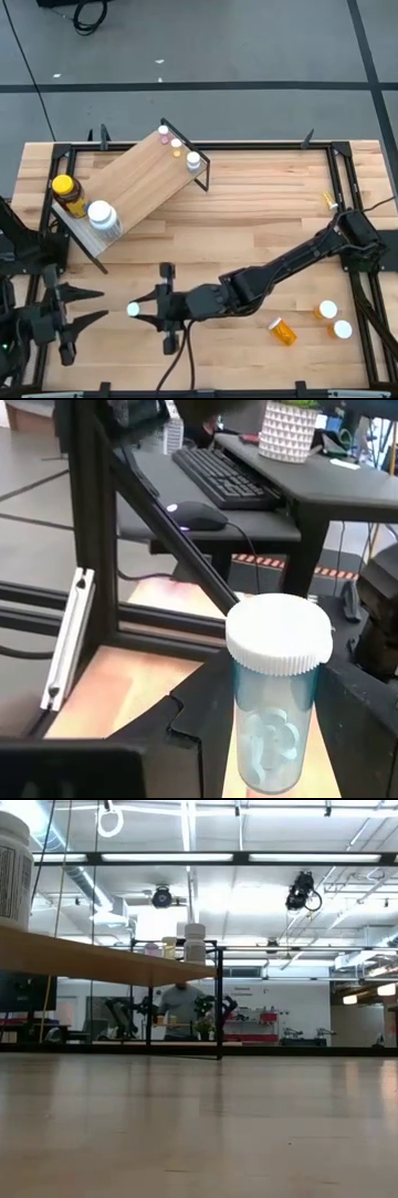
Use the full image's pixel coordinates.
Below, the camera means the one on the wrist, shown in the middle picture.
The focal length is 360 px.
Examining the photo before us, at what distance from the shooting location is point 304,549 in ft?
2.41

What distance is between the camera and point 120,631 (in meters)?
0.47

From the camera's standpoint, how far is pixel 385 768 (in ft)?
0.20

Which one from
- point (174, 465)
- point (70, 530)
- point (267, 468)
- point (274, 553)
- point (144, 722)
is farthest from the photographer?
point (70, 530)

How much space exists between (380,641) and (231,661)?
1.271 ft

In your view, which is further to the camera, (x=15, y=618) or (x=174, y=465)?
(x=174, y=465)

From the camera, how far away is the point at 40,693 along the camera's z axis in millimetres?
404

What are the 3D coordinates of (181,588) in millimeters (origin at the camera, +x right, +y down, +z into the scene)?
(-28, -17, 600)

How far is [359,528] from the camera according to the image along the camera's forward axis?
11.171 ft

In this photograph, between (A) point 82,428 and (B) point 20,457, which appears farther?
(B) point 20,457

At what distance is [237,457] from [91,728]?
0.80 meters

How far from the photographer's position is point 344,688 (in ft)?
0.25

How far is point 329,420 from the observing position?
1088 millimetres

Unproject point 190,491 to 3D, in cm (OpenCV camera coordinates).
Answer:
(-1.6, -24.9, 83.5)

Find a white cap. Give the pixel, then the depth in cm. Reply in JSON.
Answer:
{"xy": [277, 630], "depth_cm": 8.8}

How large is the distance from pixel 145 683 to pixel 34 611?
18.5 centimetres

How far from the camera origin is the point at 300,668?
8.3cm

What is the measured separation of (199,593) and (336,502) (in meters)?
0.34
